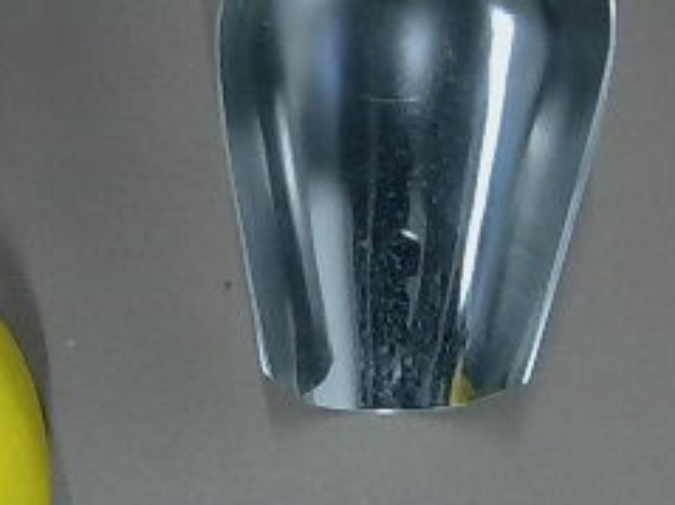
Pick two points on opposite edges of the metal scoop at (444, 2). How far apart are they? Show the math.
Real span ≈ 9.5 cm
Opposite edges: (224, 2), (614, 2)
Span in the image = 614 − 224 = 390 px
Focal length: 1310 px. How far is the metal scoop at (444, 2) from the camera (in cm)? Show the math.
Depth = focal length × real span / span in the image = 1310 × 9.5 / 390 = 31.9 cm
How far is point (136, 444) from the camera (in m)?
0.360
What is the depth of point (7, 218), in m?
0.356
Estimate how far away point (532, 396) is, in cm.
36.3
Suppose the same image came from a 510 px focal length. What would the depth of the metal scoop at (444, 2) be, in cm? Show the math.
Depth = focal length × real span / span in the image = 510 × 9.5 / 390 = 12.4 cm
